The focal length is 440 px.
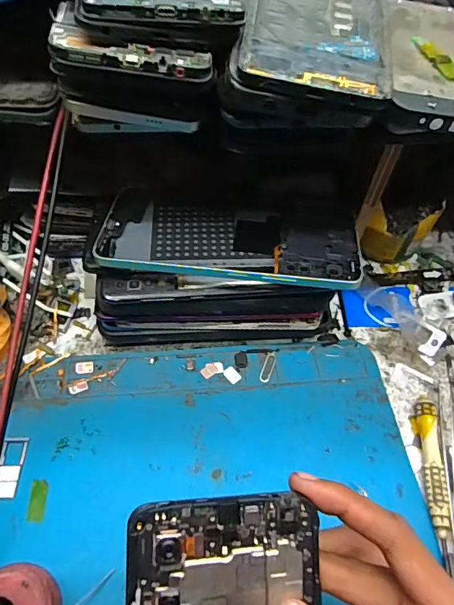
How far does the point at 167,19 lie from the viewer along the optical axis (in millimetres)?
196

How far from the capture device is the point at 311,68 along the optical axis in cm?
20.4

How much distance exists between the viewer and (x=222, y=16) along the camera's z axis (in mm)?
199

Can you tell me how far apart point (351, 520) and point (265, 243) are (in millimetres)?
177

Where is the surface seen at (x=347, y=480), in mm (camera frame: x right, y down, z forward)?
(79, 117, 285)

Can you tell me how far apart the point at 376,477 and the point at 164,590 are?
0.18 metres

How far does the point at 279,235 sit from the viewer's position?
29.7 cm

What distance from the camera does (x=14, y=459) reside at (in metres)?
0.28

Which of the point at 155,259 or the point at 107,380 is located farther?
the point at 107,380

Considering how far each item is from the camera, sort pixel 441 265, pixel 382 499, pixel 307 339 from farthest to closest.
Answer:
pixel 441 265
pixel 307 339
pixel 382 499

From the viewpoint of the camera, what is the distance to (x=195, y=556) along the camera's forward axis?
16.0cm

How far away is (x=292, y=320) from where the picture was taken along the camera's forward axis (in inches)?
12.47

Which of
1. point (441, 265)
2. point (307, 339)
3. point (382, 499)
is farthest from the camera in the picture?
point (441, 265)

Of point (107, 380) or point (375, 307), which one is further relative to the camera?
point (375, 307)

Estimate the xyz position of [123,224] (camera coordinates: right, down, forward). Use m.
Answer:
(-0.070, -0.053, 0.301)

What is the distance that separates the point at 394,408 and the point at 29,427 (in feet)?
0.84

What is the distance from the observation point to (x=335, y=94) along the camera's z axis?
201 millimetres

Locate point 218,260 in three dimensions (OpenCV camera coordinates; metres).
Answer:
(-0.006, -0.027, 0.284)

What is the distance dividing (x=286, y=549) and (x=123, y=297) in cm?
17.2

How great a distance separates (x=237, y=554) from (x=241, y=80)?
0.20m

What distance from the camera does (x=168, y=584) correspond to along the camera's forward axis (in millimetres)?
158

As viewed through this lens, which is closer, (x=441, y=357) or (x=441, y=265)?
(x=441, y=357)

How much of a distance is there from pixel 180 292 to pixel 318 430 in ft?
0.45
